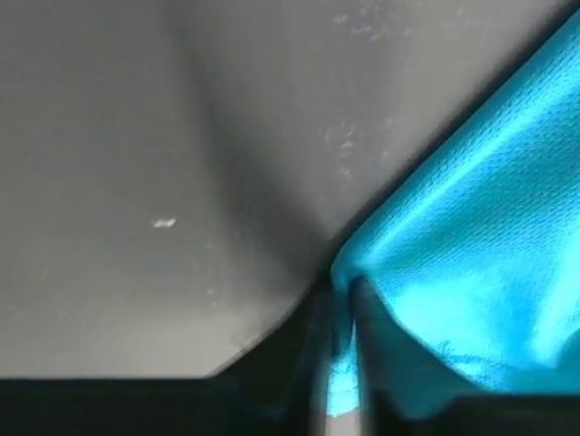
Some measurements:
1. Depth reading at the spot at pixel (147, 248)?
~12.0 cm
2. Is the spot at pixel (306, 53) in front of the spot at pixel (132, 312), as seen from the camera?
Yep
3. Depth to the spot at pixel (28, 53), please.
~8.3 cm
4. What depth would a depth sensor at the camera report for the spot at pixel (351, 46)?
~9.4 cm
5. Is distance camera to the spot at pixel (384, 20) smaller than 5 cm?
Nope
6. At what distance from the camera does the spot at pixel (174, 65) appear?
~8.9 cm
